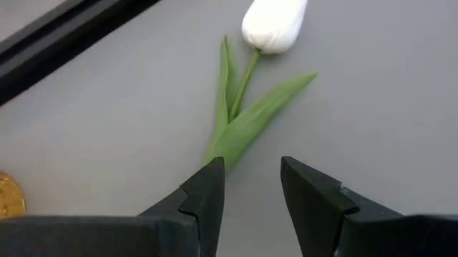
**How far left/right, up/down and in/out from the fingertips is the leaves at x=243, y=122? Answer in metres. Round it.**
The move is 0.00 m left, 0.01 m up and 0.03 m forward.

